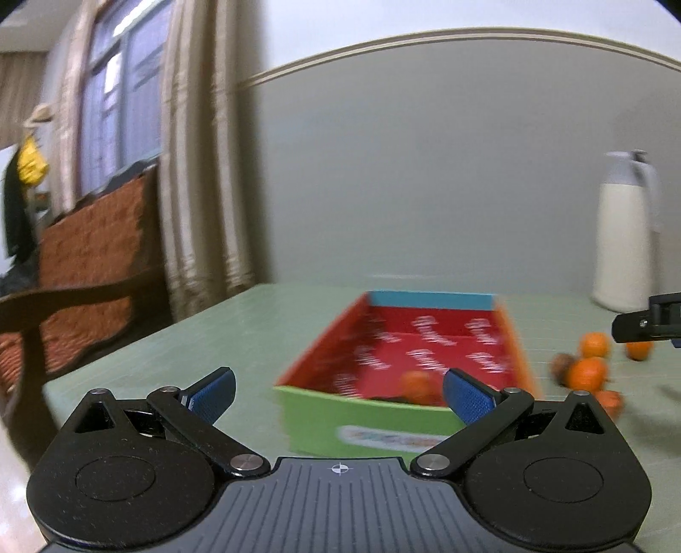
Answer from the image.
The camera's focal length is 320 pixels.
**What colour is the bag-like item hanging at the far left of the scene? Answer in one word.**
Yellow

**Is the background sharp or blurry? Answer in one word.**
Blurry

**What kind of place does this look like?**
It looks like a room in a home, with a table, a wooden seat and a curtained window.

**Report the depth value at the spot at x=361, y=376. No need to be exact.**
Roughly 12 inches.

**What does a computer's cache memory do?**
Stores frequently used data for quick access

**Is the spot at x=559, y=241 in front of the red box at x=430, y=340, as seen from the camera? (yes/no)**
No.

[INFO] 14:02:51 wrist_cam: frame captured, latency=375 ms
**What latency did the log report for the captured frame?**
375 ms

